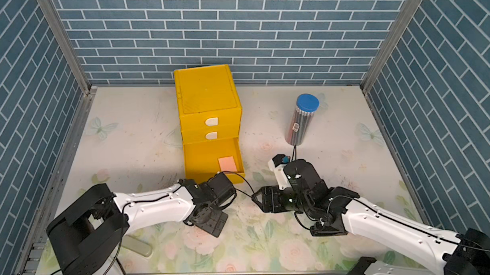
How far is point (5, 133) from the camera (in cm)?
78.4
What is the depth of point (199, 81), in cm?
94.0
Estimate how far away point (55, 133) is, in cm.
104.5
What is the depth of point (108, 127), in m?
1.097
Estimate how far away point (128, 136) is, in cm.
107.6
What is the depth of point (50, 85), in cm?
101.3
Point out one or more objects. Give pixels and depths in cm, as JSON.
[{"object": "pink sticky note pad", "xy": [228, 163], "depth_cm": 98.4}, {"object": "clear pencil tube blue lid", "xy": [307, 103], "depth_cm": 91.9}]
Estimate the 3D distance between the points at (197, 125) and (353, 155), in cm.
57.5
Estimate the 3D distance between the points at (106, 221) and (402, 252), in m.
0.498
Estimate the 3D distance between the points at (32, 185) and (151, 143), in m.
0.385
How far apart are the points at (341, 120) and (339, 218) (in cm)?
61.9
